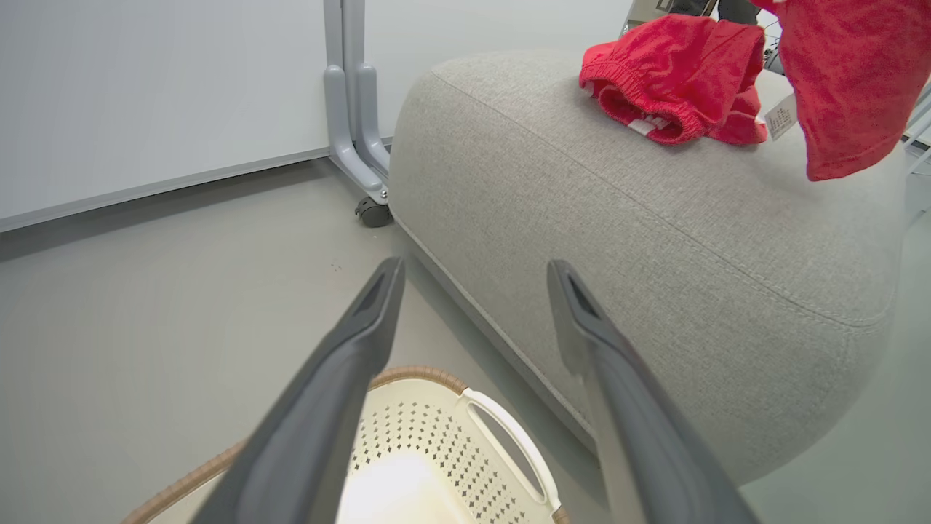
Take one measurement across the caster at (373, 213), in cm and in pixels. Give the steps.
Physical size ≈ 6.9 cm
Endpoints: (357, 206), (390, 222)
Size in pixels = √((390 − 357)² + (222 − 206)²) = 37 px
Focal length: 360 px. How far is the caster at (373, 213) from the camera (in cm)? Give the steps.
Depth = focal length × physical size / size in pixels = 360 × 6.9 / 37 = 67.1 cm
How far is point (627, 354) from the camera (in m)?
0.073
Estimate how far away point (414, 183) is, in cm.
46.7
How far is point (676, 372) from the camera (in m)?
0.267
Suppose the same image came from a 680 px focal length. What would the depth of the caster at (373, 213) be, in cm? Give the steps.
Depth = focal length × physical size / size in pixels = 680 × 6.9 / 37 = 126.8 cm
